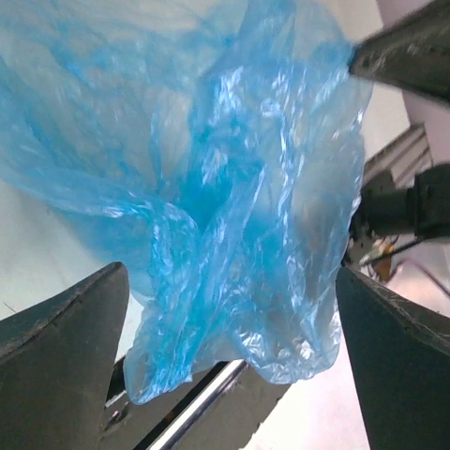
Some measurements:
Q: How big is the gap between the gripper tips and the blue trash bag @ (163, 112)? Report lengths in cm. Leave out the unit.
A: 21.1
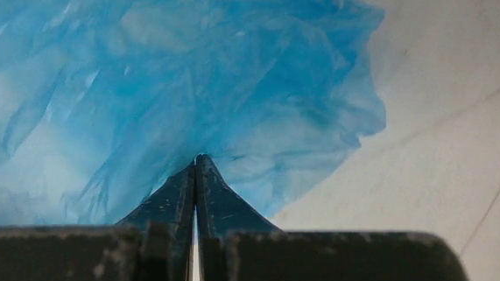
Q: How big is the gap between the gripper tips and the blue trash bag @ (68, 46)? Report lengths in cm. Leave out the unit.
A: 12.6
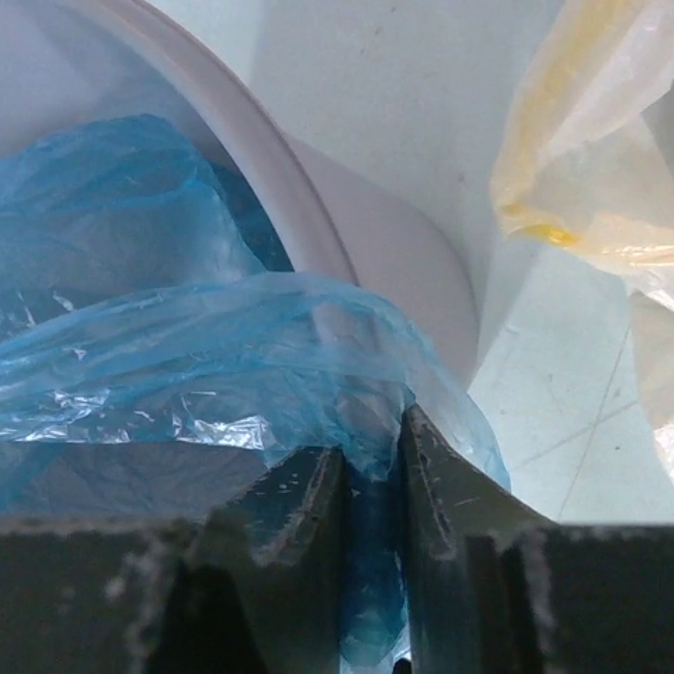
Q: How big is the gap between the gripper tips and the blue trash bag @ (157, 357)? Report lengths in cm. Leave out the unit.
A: 5.5
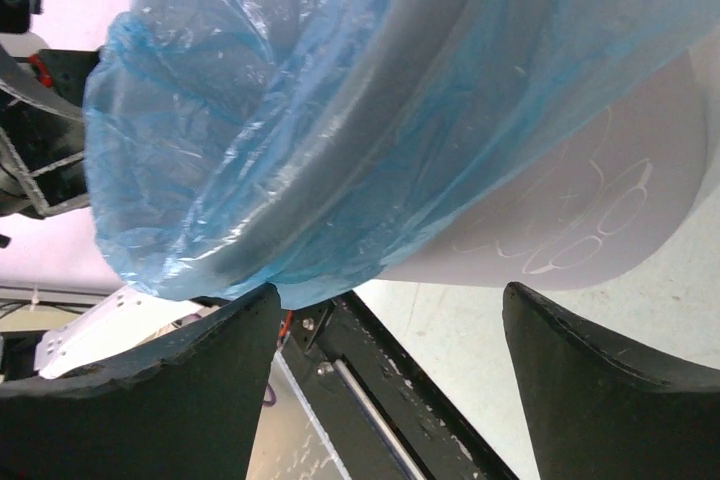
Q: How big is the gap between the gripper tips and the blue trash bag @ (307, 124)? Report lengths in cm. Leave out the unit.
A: 7.2
